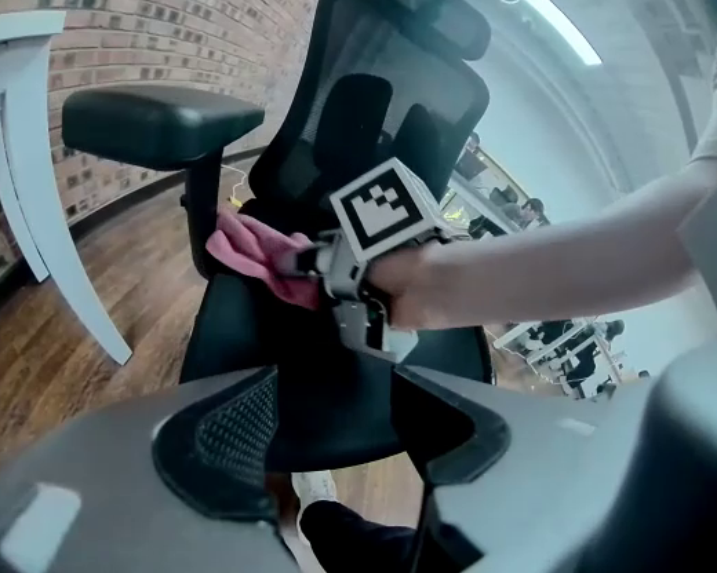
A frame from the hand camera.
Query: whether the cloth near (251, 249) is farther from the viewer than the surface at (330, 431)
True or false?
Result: True.
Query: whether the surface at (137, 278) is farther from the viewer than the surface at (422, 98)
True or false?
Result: True.
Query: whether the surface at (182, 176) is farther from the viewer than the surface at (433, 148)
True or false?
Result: True.
